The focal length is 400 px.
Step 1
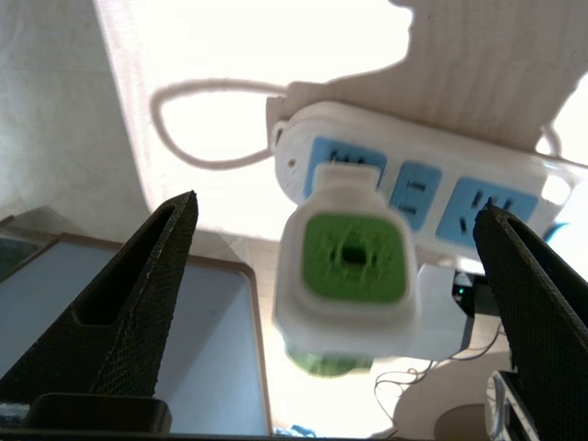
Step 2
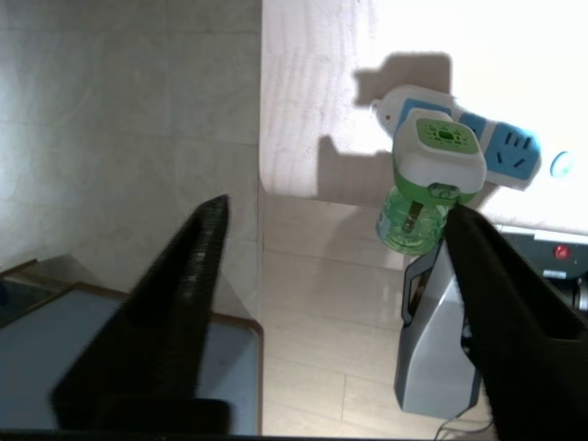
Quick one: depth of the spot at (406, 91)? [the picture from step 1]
around 193mm
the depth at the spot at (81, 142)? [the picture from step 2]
around 1429mm
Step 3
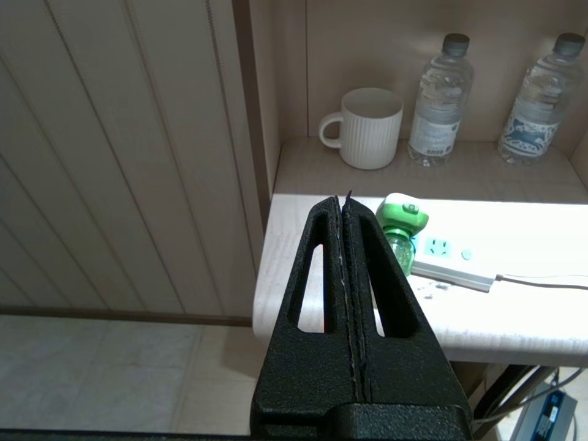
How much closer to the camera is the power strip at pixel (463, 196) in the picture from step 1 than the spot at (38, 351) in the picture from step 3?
1146mm
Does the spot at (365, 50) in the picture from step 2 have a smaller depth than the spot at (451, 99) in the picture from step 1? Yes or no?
no
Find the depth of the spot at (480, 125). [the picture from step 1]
around 191mm
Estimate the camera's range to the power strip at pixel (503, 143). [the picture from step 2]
around 279mm
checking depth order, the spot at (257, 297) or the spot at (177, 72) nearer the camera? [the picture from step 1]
the spot at (177, 72)
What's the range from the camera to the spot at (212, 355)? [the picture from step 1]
around 1160mm
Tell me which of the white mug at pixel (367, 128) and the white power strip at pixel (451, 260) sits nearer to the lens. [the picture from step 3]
the white power strip
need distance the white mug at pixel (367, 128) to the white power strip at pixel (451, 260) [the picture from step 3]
around 221mm
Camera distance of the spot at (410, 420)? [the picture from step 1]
around 1523mm
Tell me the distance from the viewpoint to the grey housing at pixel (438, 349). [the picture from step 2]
around 915mm
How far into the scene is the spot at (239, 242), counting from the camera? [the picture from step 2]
around 1327mm
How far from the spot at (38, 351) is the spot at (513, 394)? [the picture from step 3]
around 1386mm
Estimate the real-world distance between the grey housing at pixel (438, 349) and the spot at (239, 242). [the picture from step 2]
around 693mm
